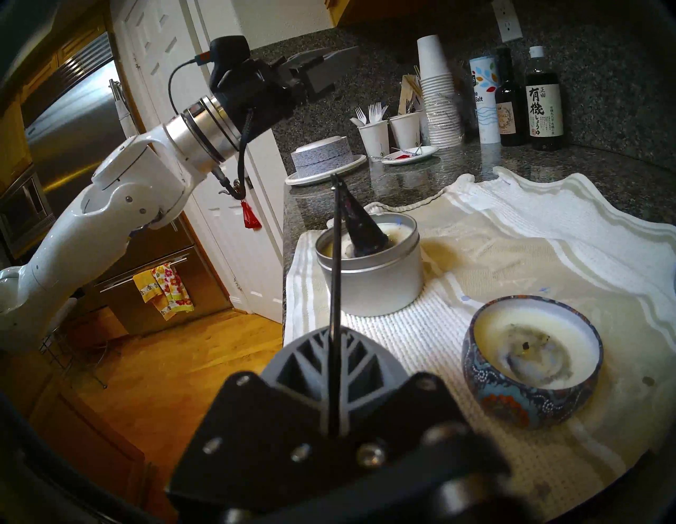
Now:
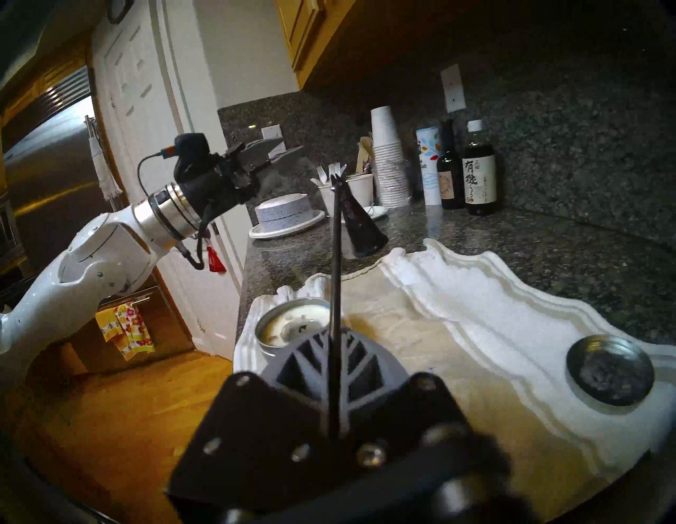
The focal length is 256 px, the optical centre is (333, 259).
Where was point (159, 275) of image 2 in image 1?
[195, 236]
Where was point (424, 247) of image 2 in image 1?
[494, 176]
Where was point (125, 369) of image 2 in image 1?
[164, 329]
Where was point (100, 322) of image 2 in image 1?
[138, 284]
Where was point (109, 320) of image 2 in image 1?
[147, 281]
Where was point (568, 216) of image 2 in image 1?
[635, 155]
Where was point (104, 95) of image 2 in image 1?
[127, 58]
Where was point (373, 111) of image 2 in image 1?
[419, 41]
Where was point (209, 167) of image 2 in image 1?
[249, 74]
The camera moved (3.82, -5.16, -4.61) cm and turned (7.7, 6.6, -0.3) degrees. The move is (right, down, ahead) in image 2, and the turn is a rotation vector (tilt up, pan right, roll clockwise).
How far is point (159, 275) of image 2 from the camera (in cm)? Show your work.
Same point in image 1: (195, 236)
Lens distortion: too large to triangulate
Depth by eye: about 160.2 cm
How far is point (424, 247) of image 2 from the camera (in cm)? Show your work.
Same point in image 1: (494, 176)
Lens distortion: too large to triangulate
Depth by eye: about 47.2 cm
